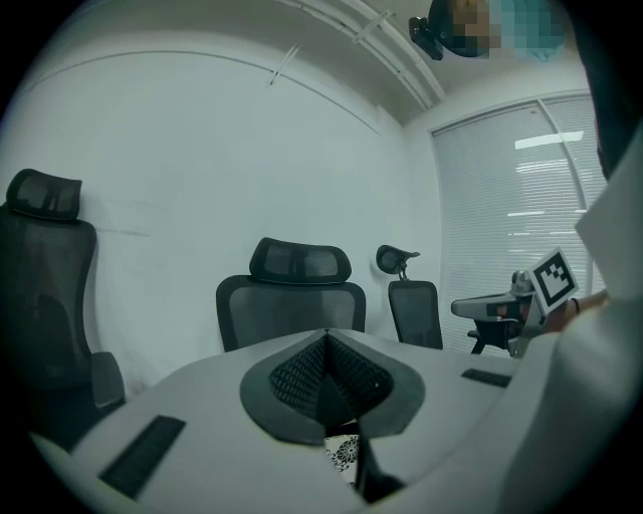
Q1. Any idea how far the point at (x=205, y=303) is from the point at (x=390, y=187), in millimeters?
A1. 1277

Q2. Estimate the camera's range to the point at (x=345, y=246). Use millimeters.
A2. 787

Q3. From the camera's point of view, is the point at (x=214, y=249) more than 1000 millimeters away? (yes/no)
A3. No.

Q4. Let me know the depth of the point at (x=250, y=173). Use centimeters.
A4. 53.4

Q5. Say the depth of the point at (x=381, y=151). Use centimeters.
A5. 98.9

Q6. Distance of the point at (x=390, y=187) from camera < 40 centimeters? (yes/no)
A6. No.

